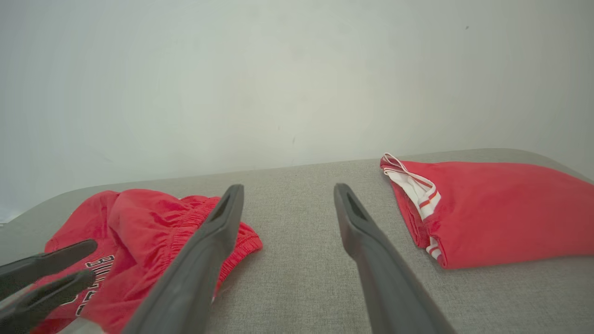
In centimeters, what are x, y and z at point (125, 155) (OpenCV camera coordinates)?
(-47.4, -2.7, 62.0)

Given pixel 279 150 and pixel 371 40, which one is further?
pixel 279 150

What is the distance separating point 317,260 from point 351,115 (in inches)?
14.99

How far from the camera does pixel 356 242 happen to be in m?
0.078

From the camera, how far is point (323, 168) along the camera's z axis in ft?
1.308

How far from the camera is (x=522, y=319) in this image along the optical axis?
14.9 cm

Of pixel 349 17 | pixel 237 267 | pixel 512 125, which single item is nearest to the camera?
pixel 237 267

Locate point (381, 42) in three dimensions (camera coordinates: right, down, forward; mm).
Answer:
(171, -245, 452)

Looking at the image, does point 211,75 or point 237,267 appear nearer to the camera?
point 237,267

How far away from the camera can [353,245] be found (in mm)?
81

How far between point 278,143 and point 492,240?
0.451 meters

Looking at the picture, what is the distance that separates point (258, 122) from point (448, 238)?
1.491 feet

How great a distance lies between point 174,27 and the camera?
476 mm

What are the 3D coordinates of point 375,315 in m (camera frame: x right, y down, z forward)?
(0.022, 0.042, 0.063)

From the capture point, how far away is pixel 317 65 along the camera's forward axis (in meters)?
0.483

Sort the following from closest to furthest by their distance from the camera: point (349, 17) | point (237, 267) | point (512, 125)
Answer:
point (237, 267) < point (349, 17) < point (512, 125)

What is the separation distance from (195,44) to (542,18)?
2.273ft

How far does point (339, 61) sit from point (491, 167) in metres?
0.332

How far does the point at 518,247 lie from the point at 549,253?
0.028m

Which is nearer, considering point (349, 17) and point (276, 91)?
point (349, 17)

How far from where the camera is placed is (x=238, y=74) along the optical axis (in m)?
0.505

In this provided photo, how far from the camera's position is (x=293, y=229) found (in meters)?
0.257

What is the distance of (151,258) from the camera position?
151mm
